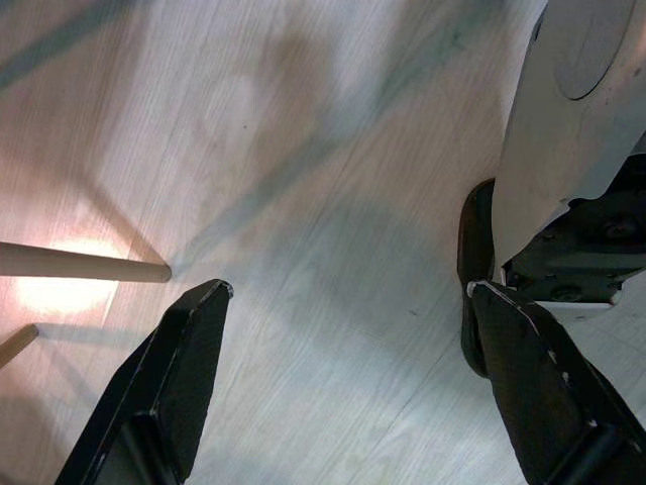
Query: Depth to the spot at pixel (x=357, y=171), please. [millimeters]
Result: 462mm
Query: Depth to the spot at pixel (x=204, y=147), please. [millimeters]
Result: 494mm
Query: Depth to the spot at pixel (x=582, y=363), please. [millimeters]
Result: 73mm
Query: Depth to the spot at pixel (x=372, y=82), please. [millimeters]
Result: 443mm
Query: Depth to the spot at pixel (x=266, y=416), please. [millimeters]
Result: 533mm
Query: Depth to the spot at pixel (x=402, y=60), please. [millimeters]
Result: 432mm
